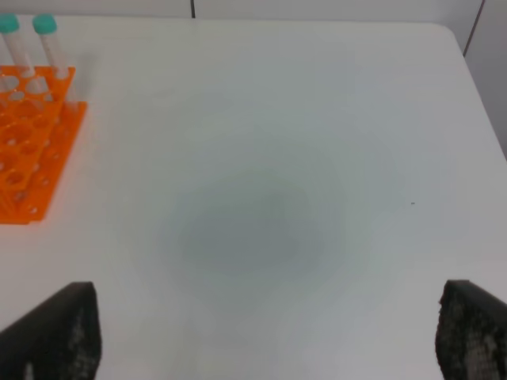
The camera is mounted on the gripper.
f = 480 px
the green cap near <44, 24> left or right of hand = left
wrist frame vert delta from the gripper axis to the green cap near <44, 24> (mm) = 42 up
